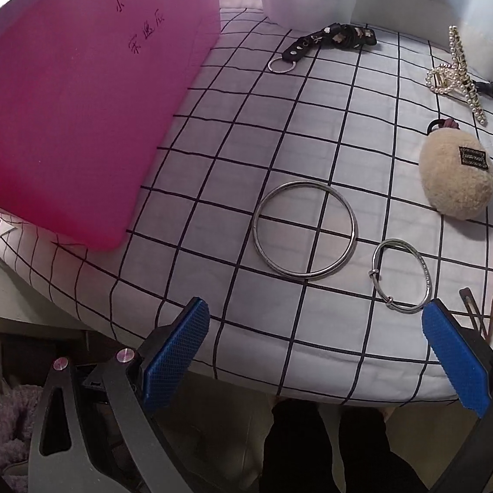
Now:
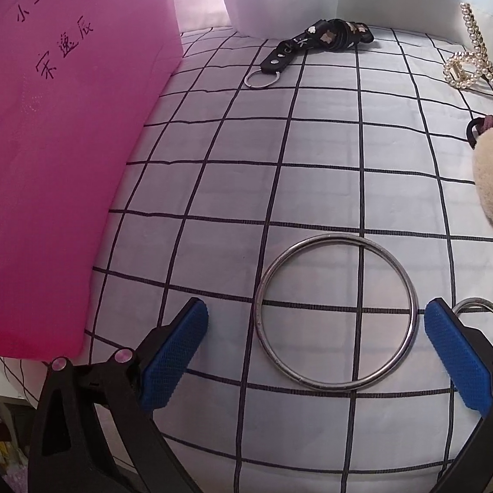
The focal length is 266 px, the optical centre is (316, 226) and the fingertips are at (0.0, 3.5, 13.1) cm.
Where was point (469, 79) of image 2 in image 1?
[447, 87]
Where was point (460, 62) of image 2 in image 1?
[441, 73]
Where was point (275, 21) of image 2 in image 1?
[300, 16]
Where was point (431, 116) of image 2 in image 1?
[402, 113]
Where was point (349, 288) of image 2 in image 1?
[314, 215]
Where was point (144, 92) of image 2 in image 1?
[188, 62]
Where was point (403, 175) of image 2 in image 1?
[367, 151]
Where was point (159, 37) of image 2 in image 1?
[201, 13]
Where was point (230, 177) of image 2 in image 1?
[249, 135]
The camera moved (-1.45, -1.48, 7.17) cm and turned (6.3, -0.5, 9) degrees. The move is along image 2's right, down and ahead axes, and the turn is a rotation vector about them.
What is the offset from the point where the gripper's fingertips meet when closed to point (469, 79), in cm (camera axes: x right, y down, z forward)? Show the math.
Same point in image 1: (447, 87)
Lens distortion: too large to triangulate
Depth ≈ 18.5 cm
Right of the camera ≈ 13.9 cm
Down from the camera ≈ -13.4 cm
Offset = (right, down, depth) − fingertips = (13.9, -13.4, 18.5) − (0.0, 3.5, 13.1) = (13.9, -16.9, 5.4) cm
Between the fingers? no
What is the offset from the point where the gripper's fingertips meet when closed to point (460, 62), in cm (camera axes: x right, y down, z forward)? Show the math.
Same point in image 1: (441, 73)
Lens distortion: too large to triangulate
Depth ≈ 17.6 cm
Right of the camera ≈ 12.7 cm
Down from the camera ≈ -14.5 cm
Offset = (right, down, depth) − fingertips = (12.7, -14.5, 17.6) − (0.0, 3.5, 13.1) = (12.7, -18.0, 4.5) cm
Between the fingers? no
